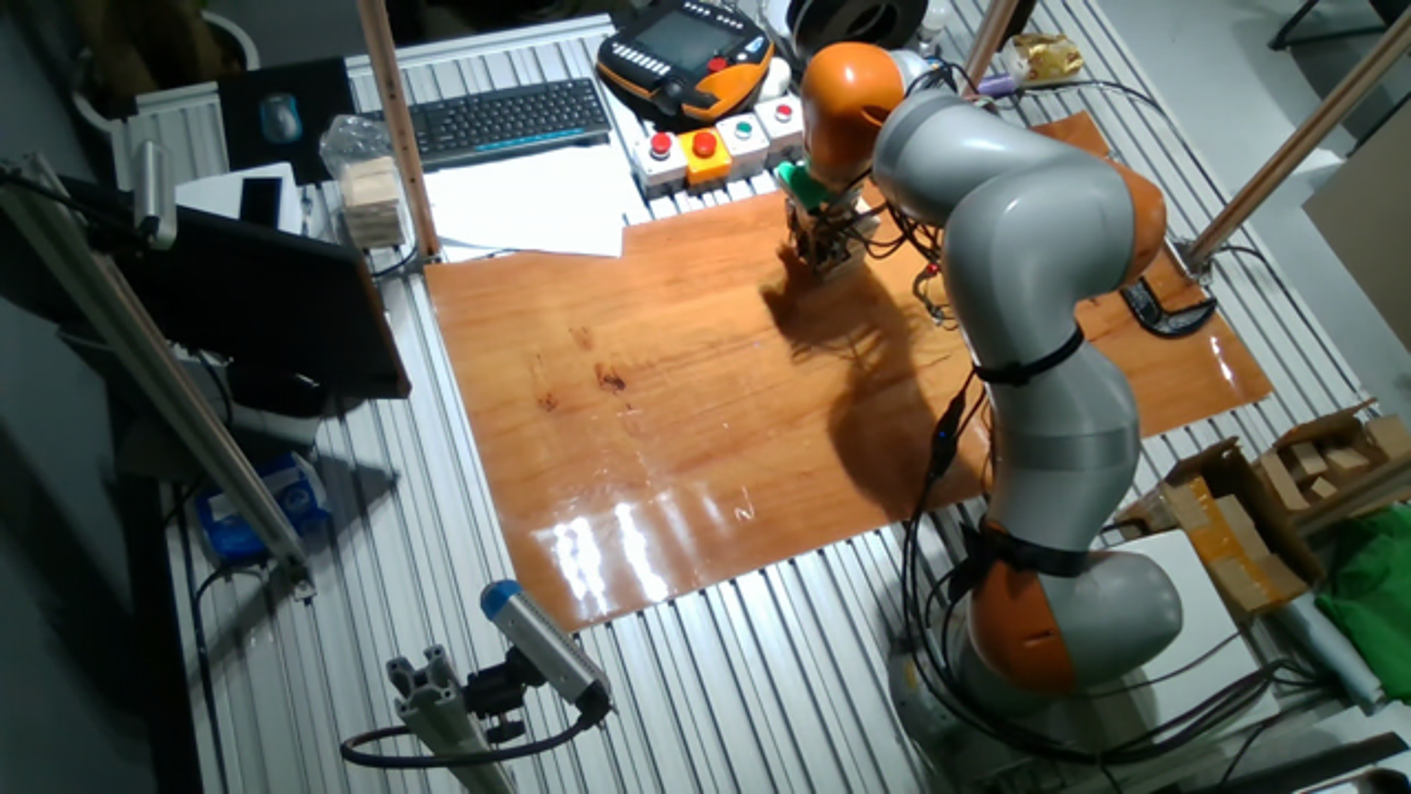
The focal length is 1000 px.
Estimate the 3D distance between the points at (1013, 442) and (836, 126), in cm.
46.3
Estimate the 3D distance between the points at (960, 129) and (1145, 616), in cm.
52.1
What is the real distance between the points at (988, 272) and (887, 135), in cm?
26.8
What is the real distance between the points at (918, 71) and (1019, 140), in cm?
26.3
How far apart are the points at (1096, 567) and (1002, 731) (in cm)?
27.4
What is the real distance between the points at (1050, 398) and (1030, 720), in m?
0.422
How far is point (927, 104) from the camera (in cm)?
107.3
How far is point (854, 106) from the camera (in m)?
1.183
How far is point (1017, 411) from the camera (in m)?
0.954
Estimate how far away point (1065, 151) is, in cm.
98.8
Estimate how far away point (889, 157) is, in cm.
108.6
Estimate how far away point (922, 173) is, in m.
1.044
